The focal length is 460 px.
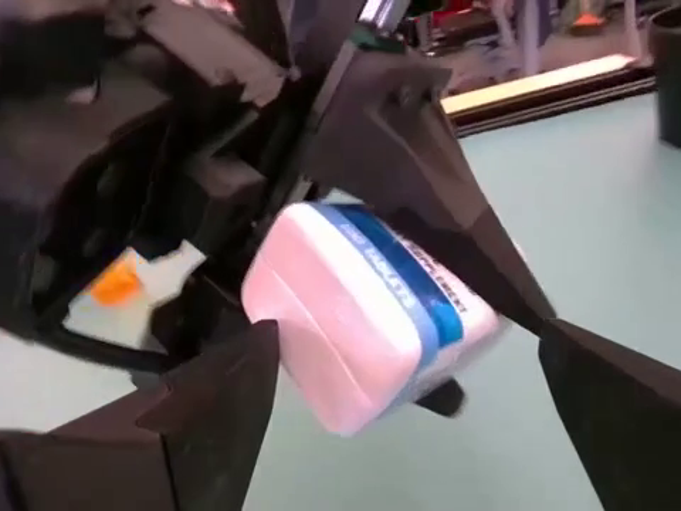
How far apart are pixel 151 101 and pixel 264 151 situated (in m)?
0.032

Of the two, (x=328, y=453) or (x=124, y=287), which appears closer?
(x=328, y=453)

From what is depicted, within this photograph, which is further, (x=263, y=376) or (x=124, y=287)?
(x=124, y=287)

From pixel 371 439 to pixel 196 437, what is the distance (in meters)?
0.175

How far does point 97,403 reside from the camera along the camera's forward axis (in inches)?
11.58

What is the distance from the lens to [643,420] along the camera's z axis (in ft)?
0.227

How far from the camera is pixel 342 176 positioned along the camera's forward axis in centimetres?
10.7

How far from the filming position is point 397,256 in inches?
4.04

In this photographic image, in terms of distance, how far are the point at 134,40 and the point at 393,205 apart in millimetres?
67

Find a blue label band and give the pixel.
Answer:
[426, 290]

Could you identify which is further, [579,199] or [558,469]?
[579,199]

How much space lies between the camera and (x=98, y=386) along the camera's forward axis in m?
0.307

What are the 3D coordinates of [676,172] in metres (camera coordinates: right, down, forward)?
(0.261, -0.065, 0.340)

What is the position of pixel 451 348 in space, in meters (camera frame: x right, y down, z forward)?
(0.024, 0.020, 0.096)

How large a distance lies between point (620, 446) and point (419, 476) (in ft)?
0.480

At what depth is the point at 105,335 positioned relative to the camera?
349 millimetres

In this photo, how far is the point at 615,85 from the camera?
47.9 centimetres

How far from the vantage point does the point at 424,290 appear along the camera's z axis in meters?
0.099
